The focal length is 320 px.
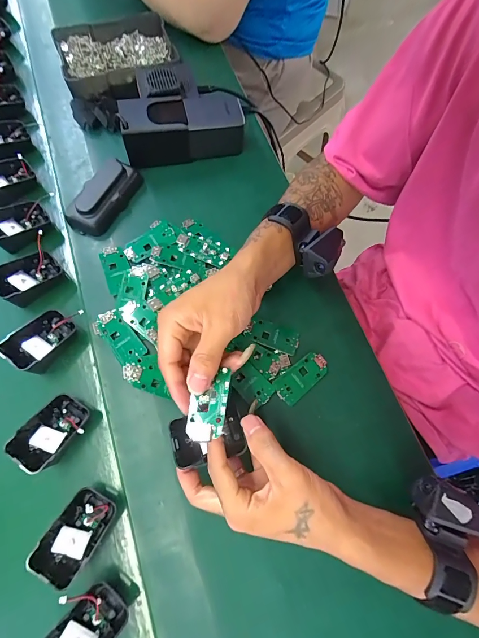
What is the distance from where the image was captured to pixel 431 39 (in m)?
0.249

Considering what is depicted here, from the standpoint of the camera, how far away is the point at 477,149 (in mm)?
246

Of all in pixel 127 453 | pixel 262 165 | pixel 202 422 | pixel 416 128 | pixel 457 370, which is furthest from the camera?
pixel 262 165

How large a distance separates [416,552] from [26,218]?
0.529 meters

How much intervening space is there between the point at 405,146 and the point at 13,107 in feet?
1.735

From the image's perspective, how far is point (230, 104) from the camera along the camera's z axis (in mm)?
426

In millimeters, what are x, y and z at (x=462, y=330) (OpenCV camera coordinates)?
(257, 13, 371)

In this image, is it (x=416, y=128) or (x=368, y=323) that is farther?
(x=368, y=323)

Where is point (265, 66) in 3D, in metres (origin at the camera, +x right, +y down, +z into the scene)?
(0.051, -0.493, 0.630)

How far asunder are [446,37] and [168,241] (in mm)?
307

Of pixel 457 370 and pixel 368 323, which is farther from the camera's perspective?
pixel 368 323

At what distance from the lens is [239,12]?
0.511m

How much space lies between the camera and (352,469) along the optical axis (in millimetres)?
320

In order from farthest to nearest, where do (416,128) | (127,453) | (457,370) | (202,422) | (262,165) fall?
(262,165) > (457,370) > (127,453) > (416,128) > (202,422)

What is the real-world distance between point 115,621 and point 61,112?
0.617 meters

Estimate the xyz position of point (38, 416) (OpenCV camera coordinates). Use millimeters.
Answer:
(-198, 96, 317)

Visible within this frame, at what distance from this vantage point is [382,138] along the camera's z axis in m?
0.320

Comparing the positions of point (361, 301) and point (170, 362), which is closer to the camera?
point (170, 362)

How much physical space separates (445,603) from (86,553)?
0.290 meters

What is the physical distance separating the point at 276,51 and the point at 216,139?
360 mm

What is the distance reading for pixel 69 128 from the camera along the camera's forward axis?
0.463m

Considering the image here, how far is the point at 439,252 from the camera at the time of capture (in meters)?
0.351

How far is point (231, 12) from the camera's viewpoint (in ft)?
1.653
